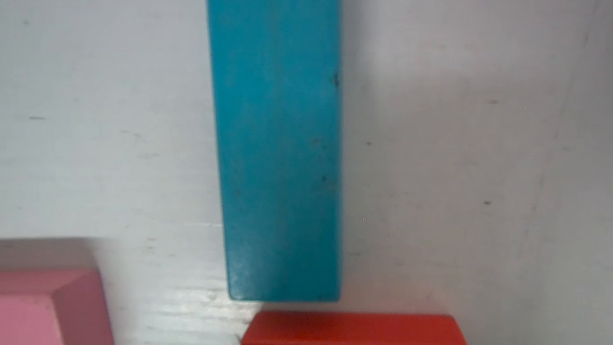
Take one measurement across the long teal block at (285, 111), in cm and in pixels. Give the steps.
Physical size ≈ 2.8 cm
Opposite edges: (215, 112), (341, 111)
Size in the image = √((341 − 215)² + (112 − 111)²) = 126 px
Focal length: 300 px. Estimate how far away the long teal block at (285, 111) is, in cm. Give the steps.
Distance from the camera = focal length × physical size ÷ size in the image = 300 × 2.8 ÷ 126 = 6.7 cm
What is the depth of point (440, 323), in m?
0.087
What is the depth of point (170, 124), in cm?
8.2
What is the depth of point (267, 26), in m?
0.064
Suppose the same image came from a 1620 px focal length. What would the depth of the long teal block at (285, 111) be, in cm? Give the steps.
Distance from the camera = focal length × physical size ÷ size in the image = 1620 × 2.8 ÷ 126 = 36.0 cm
